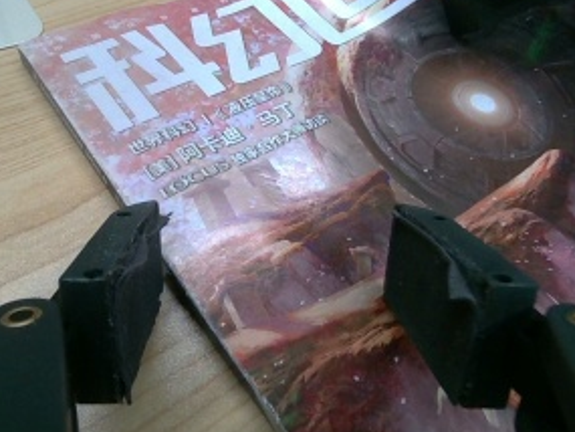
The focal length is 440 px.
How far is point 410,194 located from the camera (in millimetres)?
126

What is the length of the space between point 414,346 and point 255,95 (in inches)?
3.61

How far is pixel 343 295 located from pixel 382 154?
0.055 metres

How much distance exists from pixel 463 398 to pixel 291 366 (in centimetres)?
3.0

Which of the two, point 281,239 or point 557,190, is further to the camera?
point 557,190

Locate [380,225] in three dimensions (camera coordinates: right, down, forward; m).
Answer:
(0.023, 0.002, 0.116)

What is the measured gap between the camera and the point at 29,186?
0.112 metres

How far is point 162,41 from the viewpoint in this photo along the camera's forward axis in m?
0.152

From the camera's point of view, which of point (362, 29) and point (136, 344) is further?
point (362, 29)

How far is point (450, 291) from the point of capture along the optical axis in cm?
7.7

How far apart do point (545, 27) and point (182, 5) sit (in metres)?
0.145

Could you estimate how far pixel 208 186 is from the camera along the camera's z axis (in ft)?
0.366

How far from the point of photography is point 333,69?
165 mm

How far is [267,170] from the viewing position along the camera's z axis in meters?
0.121

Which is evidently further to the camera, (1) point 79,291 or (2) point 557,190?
(2) point 557,190

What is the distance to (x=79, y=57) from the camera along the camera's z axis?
137 mm

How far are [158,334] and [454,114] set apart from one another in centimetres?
12.4

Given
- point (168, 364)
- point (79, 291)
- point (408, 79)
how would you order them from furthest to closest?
1. point (408, 79)
2. point (168, 364)
3. point (79, 291)

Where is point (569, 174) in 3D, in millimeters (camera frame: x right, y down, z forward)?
(87, -13, 148)

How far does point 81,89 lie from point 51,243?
5.3 cm

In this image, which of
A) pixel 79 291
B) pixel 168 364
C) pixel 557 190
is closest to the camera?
pixel 79 291

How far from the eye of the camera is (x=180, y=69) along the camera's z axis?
5.66 inches

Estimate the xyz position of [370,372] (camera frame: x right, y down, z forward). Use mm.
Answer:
(16, 32, 92)
